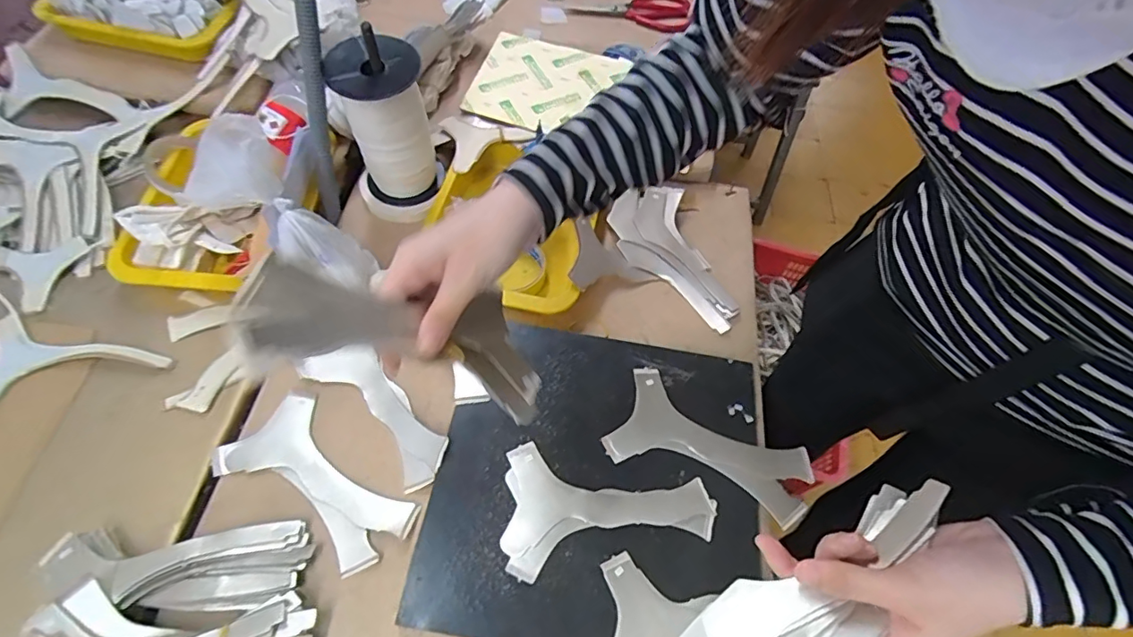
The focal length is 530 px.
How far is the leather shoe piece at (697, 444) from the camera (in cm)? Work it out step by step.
Endpoints: (624, 423), (807, 508)
Actual span ~ 20.0 cm
Span in the image = sqrt((807 - 624)**2 + (508 - 423)**2) = 202 px
Depth = focal length * actual span / span in the image = 530 * 20.0 / 202 = 52.5 cm
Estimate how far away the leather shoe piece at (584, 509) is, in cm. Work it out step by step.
Endpoints: (506, 485), (716, 501)
Actual span ~ 19.4 cm
Span in the image = sqrt((716 - 506)**2 + (501 - 485)**2) = 211 px
Depth = focal length * actual span / span in the image = 530 * 19.4 / 211 = 48.7 cm
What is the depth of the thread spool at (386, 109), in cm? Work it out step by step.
Endpoints: (378, 34), (406, 204)
Actual span ~ 19.9 cm
Span in the image = sqrt((406 - 378)**2 + (204 - 34)**2) = 172 px
Depth = focal length * actual span / span in the image = 530 * 19.9 / 172 = 61.3 cm
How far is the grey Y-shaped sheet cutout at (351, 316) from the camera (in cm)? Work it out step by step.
Endpoints: (234, 299), (540, 379)
Actual span ~ 19.5 cm
Span in the image = sqrt((540 - 234)**2 + (379 - 299)**2) = 316 px
Depth = focal length * actual span / span in the image = 530 * 19.5 / 316 = 32.7 cm
